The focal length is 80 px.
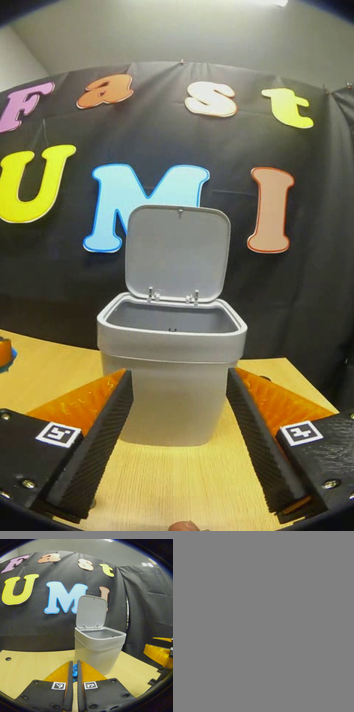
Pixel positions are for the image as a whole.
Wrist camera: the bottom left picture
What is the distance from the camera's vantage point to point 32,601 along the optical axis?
437 mm

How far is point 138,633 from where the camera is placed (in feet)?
2.58

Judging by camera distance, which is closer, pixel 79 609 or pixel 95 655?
pixel 95 655

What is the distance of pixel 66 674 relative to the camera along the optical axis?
73 millimetres

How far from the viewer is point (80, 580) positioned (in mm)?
592

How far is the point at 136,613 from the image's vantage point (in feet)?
2.69

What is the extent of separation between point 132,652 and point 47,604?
113.2cm

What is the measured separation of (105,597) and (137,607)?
480 mm

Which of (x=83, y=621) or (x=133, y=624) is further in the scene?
(x=133, y=624)

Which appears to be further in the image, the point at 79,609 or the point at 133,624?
the point at 133,624

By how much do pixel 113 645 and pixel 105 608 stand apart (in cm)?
27.6

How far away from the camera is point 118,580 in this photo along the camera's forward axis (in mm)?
823

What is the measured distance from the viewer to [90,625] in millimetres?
460

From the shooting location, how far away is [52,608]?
0.52 meters

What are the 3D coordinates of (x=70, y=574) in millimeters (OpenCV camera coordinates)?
(-119, -516, 532)

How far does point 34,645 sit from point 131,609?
1.16m

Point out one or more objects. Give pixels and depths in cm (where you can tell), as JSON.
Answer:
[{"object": "crumpled paper", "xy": [75, 672]}, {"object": "wooden table", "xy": [21, 668], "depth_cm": 26.7}, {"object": "white desktop bin", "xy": [99, 652], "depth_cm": 27.4}]

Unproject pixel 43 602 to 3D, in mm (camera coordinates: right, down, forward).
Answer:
(-310, -201, 480)
